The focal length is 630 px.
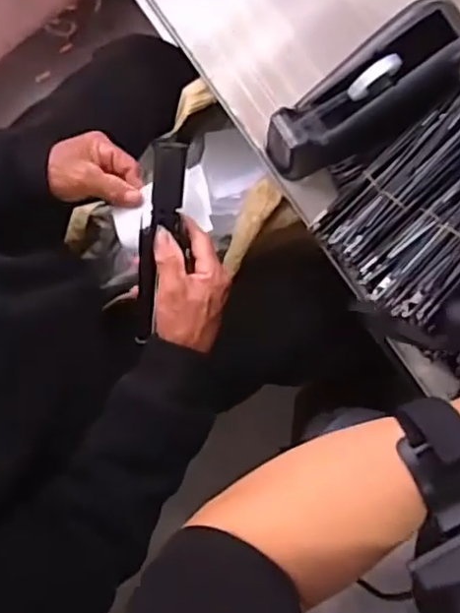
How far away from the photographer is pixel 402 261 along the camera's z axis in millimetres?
549

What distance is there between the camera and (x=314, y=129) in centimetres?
58.1

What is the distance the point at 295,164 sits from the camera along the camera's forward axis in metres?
0.626

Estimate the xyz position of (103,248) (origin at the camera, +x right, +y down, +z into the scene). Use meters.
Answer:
(-0.149, -0.072, 0.741)

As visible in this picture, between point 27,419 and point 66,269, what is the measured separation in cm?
15.8

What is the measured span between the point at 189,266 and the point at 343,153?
18.5 cm

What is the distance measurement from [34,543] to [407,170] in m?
0.463

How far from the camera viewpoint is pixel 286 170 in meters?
0.630

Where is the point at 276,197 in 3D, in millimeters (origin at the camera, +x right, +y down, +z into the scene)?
(51, -124, 693)

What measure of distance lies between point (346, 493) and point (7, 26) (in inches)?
50.05

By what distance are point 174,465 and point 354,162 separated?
0.333 metres

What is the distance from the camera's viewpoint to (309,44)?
2.178 ft

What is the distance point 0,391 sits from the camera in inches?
21.67

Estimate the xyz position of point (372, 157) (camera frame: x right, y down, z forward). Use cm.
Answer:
(13.7, -14.5, 59.7)

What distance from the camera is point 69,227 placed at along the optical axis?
28.83 inches

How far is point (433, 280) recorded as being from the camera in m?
0.515

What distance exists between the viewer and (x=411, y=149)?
22.42 inches
